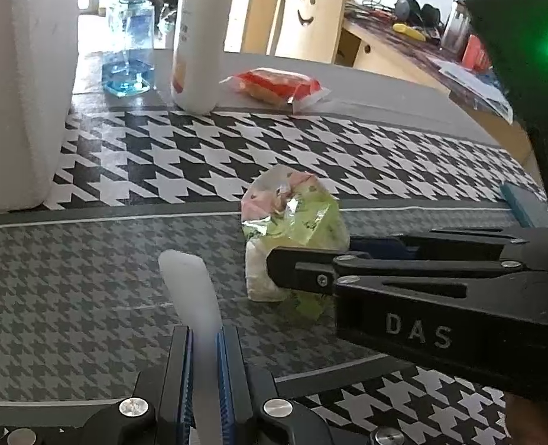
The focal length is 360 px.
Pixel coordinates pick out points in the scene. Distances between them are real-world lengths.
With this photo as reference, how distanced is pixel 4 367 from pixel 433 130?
472 millimetres

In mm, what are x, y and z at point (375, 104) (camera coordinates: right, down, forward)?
(126, -142, 415)

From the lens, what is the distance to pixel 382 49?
810 millimetres

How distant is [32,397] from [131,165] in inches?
6.26

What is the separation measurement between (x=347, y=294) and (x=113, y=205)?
152mm

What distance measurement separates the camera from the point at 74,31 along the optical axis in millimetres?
236

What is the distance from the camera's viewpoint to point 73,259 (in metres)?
0.163

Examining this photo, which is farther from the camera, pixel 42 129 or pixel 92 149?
pixel 92 149

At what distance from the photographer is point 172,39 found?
7.101 feet

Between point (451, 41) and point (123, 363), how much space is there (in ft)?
4.240

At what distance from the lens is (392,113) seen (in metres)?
0.413

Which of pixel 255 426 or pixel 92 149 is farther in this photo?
pixel 92 149

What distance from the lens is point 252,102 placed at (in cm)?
33.1

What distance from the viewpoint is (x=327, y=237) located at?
17.3cm

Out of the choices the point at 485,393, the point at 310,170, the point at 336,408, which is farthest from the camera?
the point at 310,170

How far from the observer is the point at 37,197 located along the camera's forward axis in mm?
172

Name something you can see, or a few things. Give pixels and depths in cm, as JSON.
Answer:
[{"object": "blue spray bottle", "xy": [130, 33], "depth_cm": 25.9}, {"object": "thin white foam strip", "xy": [190, 287], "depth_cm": 13.0}, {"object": "red soft packet", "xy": [278, 84], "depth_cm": 32.3}, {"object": "white pump bottle", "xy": [204, 3], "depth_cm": 22.9}]

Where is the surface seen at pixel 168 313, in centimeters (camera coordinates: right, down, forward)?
(-4.7, 4.2, 15.8)
